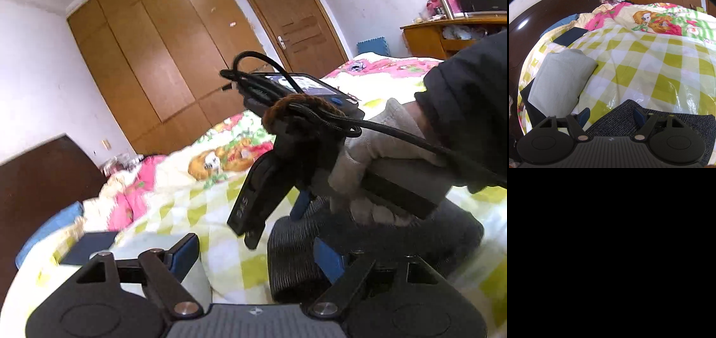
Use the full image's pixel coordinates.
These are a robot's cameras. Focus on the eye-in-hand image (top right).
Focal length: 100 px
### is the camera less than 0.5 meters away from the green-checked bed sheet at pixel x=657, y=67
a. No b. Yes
b. Yes

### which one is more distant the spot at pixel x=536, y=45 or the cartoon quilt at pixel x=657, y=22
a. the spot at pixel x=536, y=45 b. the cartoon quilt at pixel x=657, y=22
a. the spot at pixel x=536, y=45

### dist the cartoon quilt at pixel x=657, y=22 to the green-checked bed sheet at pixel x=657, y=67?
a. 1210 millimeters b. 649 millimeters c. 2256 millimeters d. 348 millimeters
d. 348 millimeters

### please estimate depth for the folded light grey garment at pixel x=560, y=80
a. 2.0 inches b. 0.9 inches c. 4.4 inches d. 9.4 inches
d. 9.4 inches

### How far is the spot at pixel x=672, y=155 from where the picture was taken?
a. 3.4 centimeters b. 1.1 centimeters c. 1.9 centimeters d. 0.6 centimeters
a. 3.4 centimeters

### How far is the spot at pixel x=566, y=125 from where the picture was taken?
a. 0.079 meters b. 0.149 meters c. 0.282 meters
a. 0.079 meters

